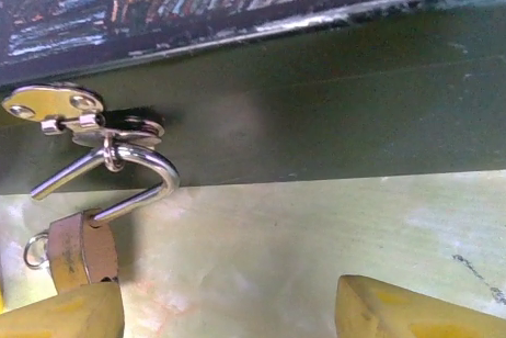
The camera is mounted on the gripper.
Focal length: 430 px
What move in the gripper's own frame would carry the fingertips to the latch at x=54, y=102?
[1] left 3.5 cm, then down 4.2 cm, then forward 1.0 cm [2] right 3.5 cm, then up 4.2 cm, then forward 1.0 cm [3] left 3.5 cm, then up 4.2 cm, then forward 1.0 cm [4] right 3.5 cm, then down 4.2 cm, then forward 1.0 cm
Answer:
3
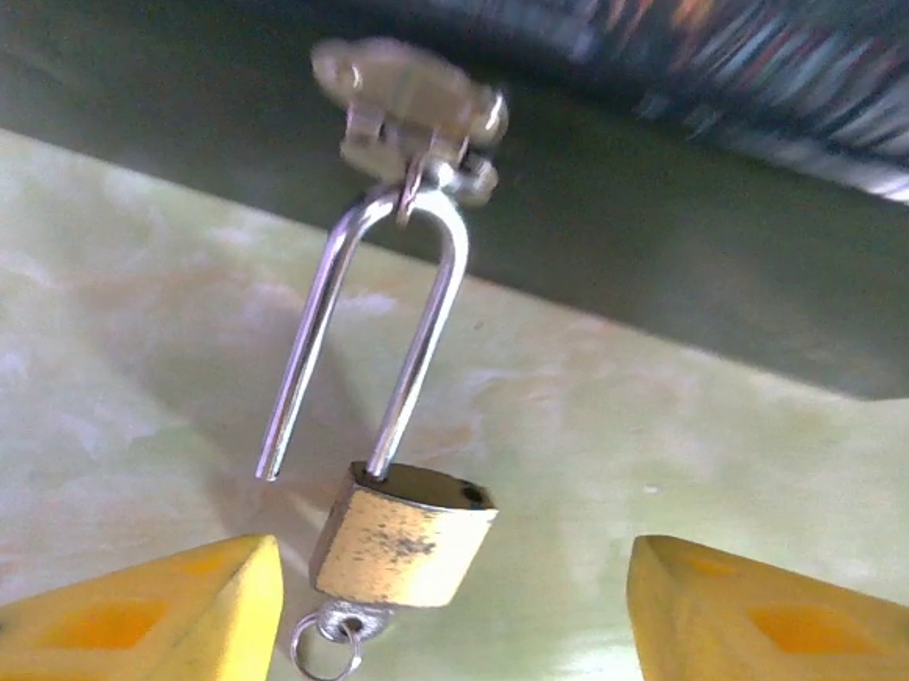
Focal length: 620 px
What move in the gripper's own frame would carry the fingertips to the brass padlock at x=404, y=544?
Answer:
left 0.9 cm, then down 1.8 cm, then forward 1.3 cm
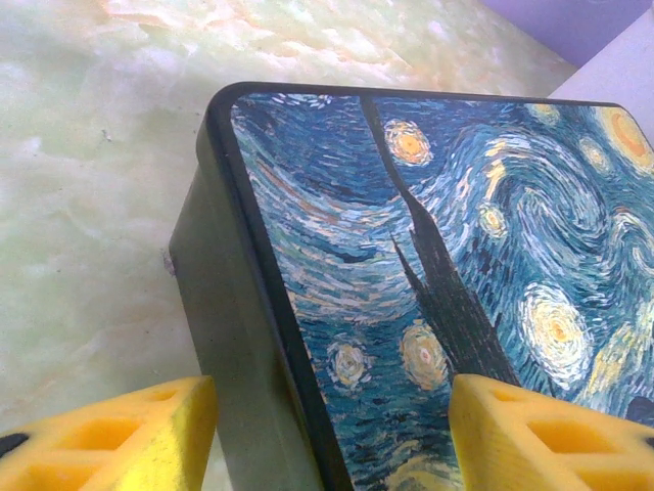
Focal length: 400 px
What move in the gripper's own frame would carry the fingertips to the painted box at x=429, y=235?
[1] left 2.7 cm, then up 2.0 cm, then forward 3.1 cm [2] left 2.7 cm, then down 2.0 cm, then forward 3.1 cm [3] right 2.7 cm, then up 2.0 cm, then forward 3.1 cm [4] right 2.7 cm, then down 2.0 cm, then forward 3.1 cm
Answer:
3
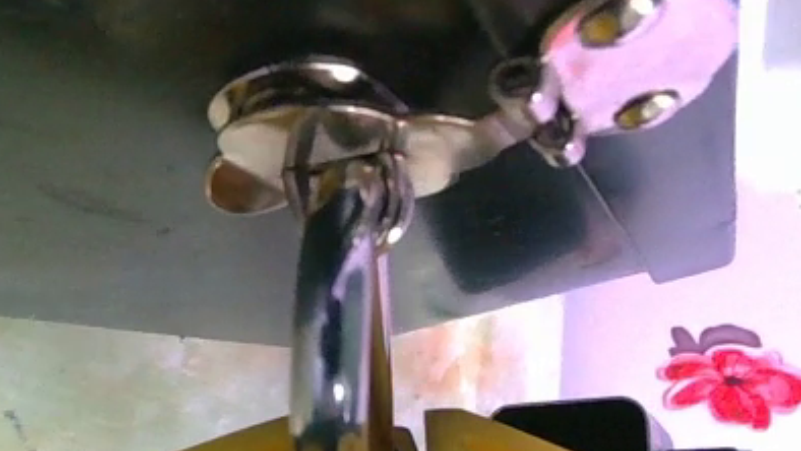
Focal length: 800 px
What move in the gripper's own frame would carry the fingertips to the latch at x=322, y=120?
[1] left 0.5 cm, then down 4.0 cm, then back 0.4 cm [2] left 0.5 cm, then up 4.0 cm, then back 0.4 cm
Answer:
2
